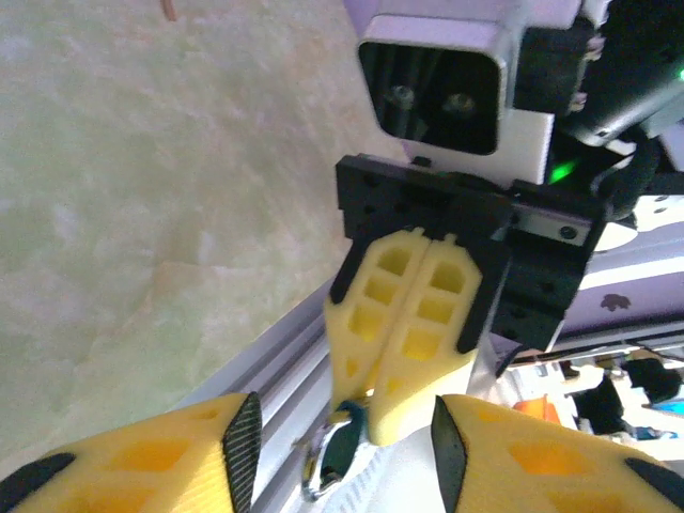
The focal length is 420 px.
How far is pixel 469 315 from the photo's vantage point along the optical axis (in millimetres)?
127

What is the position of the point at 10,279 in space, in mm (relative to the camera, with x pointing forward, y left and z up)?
(182, 145, -10)

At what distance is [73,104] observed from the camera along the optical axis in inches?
9.08

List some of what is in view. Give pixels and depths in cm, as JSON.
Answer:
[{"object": "padlock", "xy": [340, 454], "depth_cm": 11.5}]

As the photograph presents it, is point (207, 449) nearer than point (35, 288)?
Yes

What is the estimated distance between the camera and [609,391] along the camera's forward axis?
1.145 metres

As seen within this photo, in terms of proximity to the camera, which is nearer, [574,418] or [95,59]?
[95,59]

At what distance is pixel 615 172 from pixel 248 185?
24.9 centimetres

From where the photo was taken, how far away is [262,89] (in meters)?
0.396

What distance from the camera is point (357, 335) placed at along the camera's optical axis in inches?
5.34

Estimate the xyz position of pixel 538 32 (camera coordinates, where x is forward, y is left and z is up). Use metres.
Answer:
(0.109, -0.051, 0.059)

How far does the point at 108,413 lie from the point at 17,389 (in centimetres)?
4.0

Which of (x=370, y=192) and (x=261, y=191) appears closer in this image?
(x=370, y=192)

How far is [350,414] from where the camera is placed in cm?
11.8

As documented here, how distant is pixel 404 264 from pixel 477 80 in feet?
0.202

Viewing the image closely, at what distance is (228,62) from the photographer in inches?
14.32

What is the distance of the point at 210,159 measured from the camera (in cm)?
30.9
